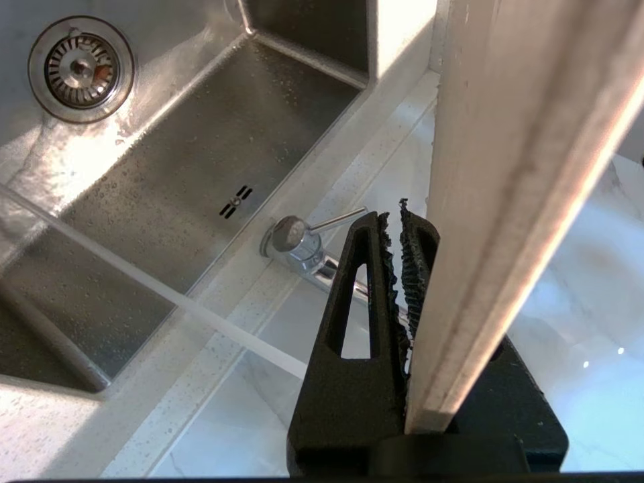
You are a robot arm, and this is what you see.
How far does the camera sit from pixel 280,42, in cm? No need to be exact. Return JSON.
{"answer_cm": 64}
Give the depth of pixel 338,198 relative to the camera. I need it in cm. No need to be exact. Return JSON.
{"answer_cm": 63}
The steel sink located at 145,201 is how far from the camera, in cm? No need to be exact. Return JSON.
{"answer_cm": 55}
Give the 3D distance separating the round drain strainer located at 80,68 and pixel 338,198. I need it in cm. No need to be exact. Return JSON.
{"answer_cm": 34}
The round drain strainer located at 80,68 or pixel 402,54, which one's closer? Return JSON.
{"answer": "round drain strainer located at 80,68"}
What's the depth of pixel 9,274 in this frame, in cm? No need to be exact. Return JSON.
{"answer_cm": 51}
